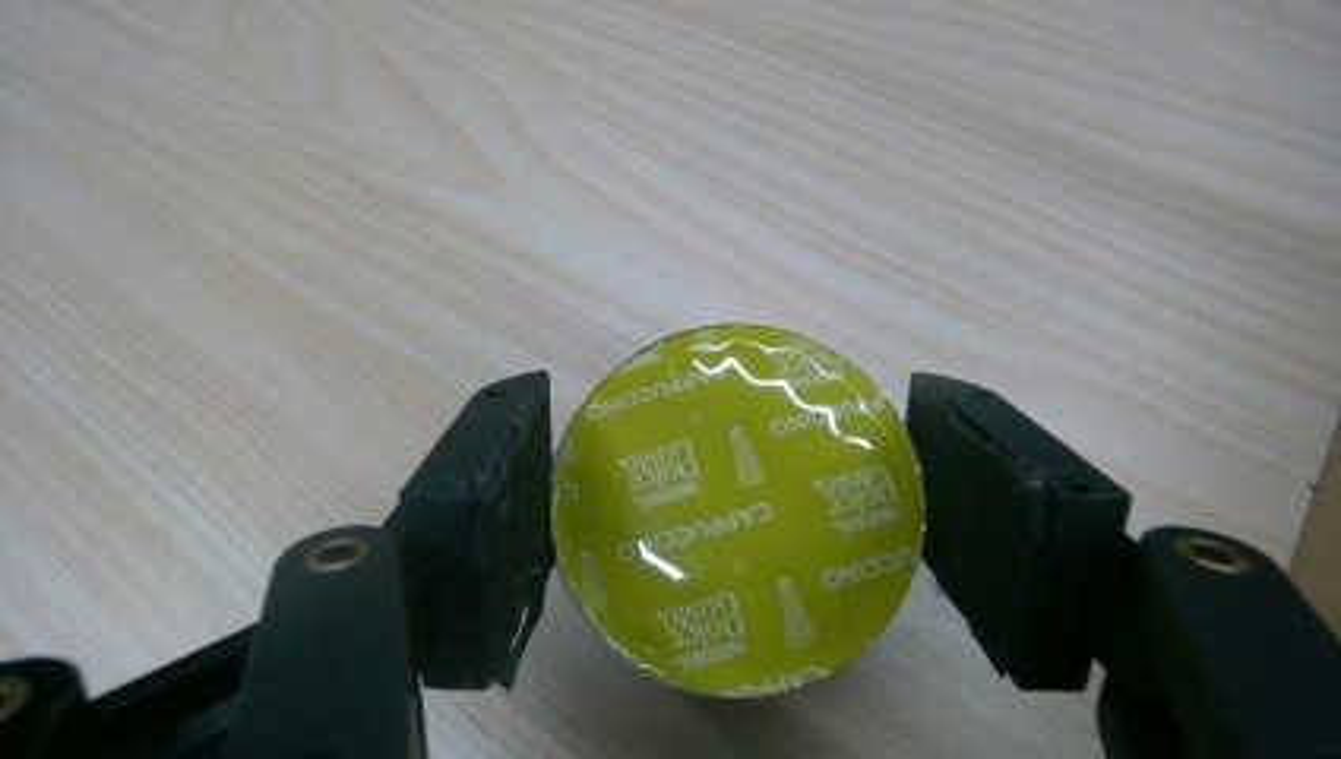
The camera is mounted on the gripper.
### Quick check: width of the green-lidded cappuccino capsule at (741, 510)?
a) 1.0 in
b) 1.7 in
b

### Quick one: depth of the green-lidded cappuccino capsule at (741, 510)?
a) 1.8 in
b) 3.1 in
b

